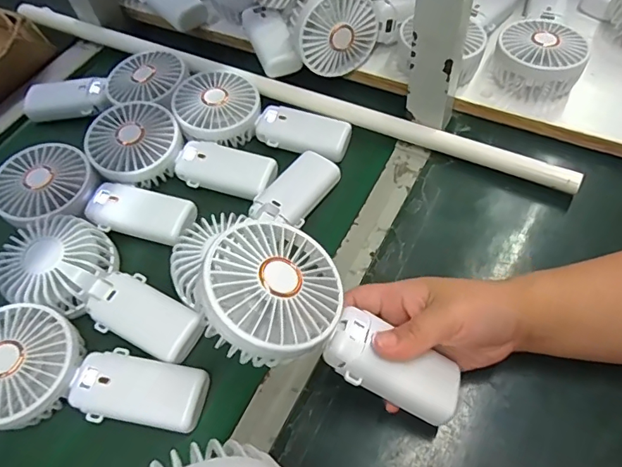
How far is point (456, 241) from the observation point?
0.41m

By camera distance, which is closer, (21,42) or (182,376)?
(182,376)

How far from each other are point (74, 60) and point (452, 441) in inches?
23.74

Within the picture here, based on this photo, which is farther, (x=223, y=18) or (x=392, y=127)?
(x=223, y=18)

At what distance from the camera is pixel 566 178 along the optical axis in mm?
417

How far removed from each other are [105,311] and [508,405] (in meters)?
0.32

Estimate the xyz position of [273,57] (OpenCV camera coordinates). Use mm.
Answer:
(-39, -186, 511)

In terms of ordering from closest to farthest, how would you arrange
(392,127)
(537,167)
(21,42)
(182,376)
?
(182,376)
(537,167)
(392,127)
(21,42)

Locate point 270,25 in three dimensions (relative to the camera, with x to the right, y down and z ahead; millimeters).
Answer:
(-43, -226, 525)

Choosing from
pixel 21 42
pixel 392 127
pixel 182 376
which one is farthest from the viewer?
pixel 21 42

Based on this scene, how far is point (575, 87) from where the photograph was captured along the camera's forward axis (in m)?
0.46

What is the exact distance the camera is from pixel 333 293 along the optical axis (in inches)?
11.85

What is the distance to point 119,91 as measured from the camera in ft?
1.70

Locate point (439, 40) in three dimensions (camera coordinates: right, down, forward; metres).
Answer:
(0.107, -0.159, 0.389)

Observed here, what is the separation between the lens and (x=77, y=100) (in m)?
0.54

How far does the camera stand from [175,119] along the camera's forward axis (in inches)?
19.08

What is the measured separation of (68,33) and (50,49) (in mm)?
31

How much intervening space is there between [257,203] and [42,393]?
21.6 cm

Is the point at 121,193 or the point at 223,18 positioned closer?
the point at 121,193

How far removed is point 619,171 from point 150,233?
0.45m

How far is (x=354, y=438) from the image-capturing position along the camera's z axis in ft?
1.11

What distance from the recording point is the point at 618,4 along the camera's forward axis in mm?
483

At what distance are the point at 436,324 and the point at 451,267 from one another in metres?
0.12
